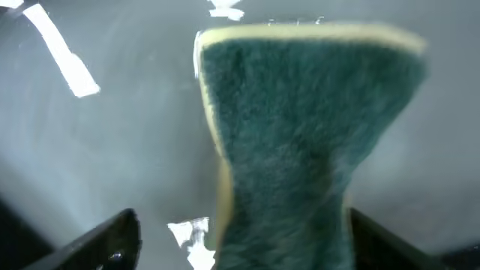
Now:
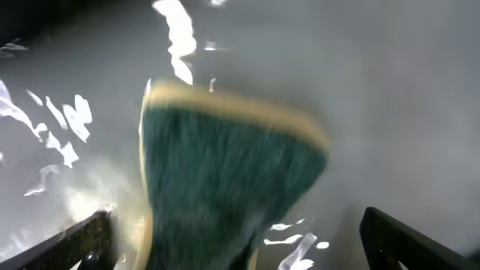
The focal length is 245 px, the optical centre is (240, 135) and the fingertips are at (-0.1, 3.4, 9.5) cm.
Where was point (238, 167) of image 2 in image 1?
[315, 96]
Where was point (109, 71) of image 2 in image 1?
out of view
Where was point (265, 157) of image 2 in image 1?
[346, 78]
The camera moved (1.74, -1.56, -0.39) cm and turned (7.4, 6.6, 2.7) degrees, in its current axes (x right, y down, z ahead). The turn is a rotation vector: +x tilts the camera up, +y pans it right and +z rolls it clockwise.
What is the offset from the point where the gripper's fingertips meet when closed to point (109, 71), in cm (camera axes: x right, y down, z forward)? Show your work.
Same point in image 1: out of view, so can't triangulate
Depth by eye ~ 8.2 cm
Right of the camera = (x - centre x) * depth / focal length = (109 - 240) * 8.2 / 245 = -4.4 cm
Down from the camera = (y - centre y) * depth / focal length = (71 - 135) * 8.2 / 245 = -2.1 cm
From the fingertips = (right, down, depth) - fingertips = (-4.4, -2.1, 8.2) - (-0.1, 3.4, 9.5) = (-4.3, -5.5, -1.3) cm
If I closed now, would that point be between the fingertips? no
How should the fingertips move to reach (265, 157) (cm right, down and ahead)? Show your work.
Same point in image 1: (346, 78)
Lens distortion: small
With the camera's turn undone = (346, 78) rotated by (-7.4, -6.6, -2.7) degrees = (310, 108)
Shift in y = 108 - 157 = -49 px
Pixels from centre = 108 - 135 = -27 px
Depth = (focal length * move down - pixels from centre * move ahead) / shift = (245 * (-1.56) - (-27) * (-0.39)) / (-49) = (-382.2 - 10.53) / (-49) = -392.73 / (-49) = 8.0 cm
Right of the camera = (x - centre x) * depth / focal length = (265 - 240) * 8.0 / 245 = 0.8 cm
Down from the camera = (y - centre y) * depth / focal length = (157 - 135) * 8.0 / 245 = 0.7 cm
From the fingertips = (right, down, depth) - fingertips = (0.8, 0.7, 8.0) - (-0.1, 3.4, 9.5) = (0.9, -2.7, -1.5) cm
If I closed now, would that point be between the fingertips? no
